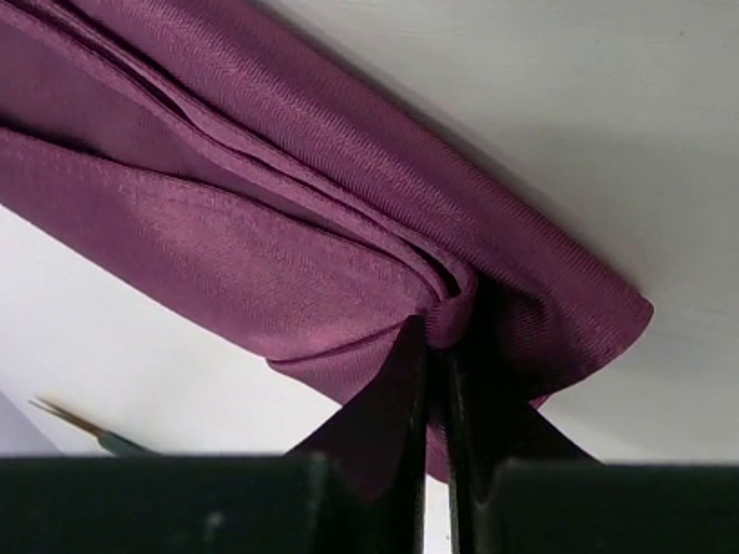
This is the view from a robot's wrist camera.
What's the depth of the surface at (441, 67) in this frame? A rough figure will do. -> 4 inches
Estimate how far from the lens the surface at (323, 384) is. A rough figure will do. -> 7 inches
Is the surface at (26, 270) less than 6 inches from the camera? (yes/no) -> no
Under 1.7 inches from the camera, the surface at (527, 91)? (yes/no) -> no
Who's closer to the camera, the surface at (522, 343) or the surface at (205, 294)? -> the surface at (522, 343)
